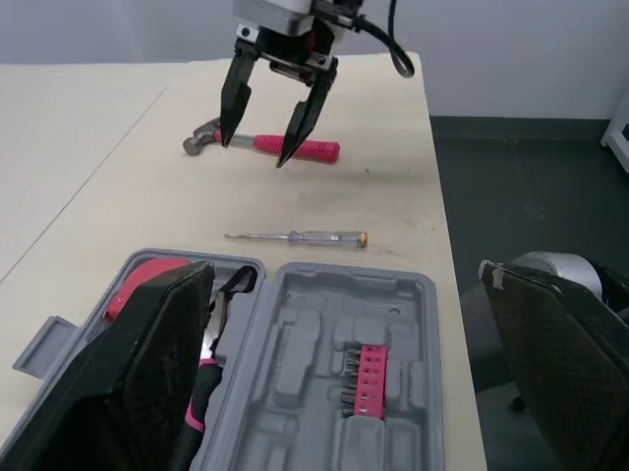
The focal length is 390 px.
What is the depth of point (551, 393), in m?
0.072
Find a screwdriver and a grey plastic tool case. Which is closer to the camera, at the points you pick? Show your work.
Screwdriver: at (355, 239), depth: about 33.6 cm
Grey plastic tool case: at (273, 419), depth: about 22.7 cm
Depths: 22.7 < 33.6
Closer: grey plastic tool case
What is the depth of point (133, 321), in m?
0.066
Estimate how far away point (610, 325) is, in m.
0.063
